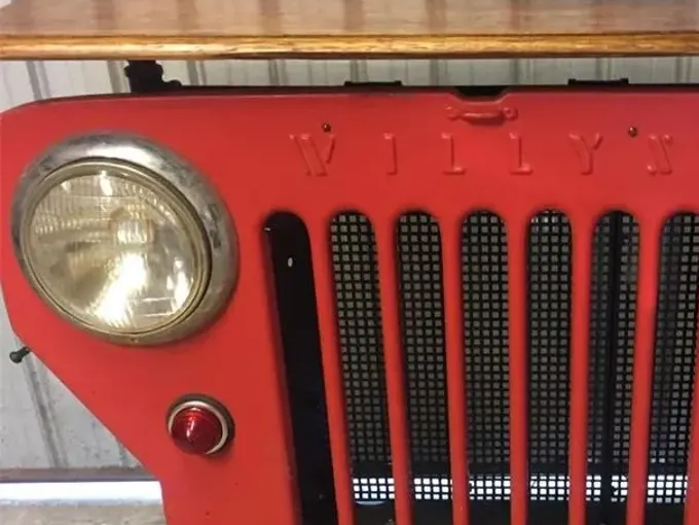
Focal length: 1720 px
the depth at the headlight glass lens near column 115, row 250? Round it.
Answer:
5 feet.
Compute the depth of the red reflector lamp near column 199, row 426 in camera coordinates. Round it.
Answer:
5 feet.
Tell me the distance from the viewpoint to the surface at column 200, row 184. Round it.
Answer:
5 feet.
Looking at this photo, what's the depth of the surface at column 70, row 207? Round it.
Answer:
5 feet.
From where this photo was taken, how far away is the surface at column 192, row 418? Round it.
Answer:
5 feet.
